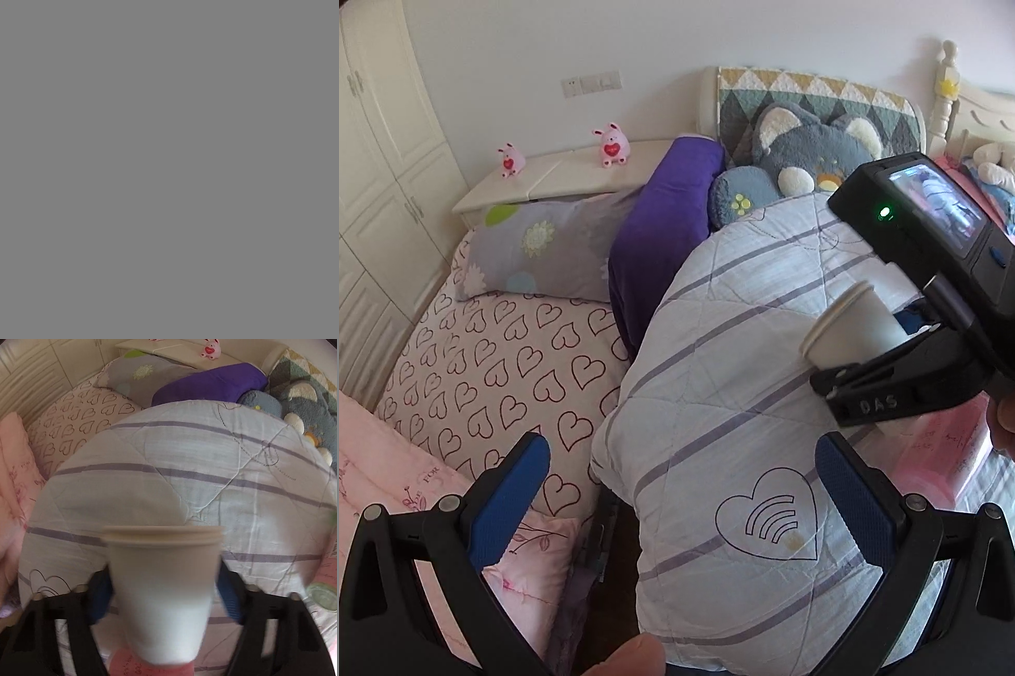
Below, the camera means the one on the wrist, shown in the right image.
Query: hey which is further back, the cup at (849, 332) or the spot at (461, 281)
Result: spot at (461, 281)
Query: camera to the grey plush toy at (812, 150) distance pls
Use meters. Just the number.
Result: 0.674
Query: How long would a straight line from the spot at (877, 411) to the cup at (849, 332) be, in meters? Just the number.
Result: 0.064
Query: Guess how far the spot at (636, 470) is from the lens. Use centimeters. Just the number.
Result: 20.5
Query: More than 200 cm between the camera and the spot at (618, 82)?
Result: no
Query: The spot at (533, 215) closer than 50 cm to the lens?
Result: no
